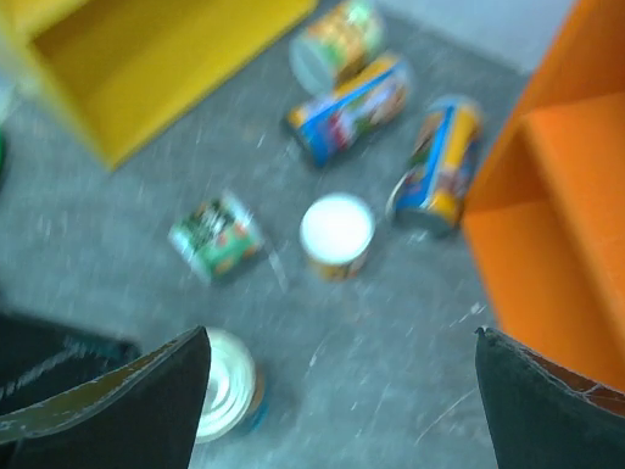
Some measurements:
Which word wrongly describes where the green can at pixel (218, 234) is relative to the slim blue-and-yellow can at pixel (427, 200), left or right? -> Right.
If a scanner bar swept this photo starting at its right side, which would it pass over sooner, the slim blue-and-yellow can at pixel (427, 200) or the green can at pixel (218, 234)? -> The slim blue-and-yellow can.
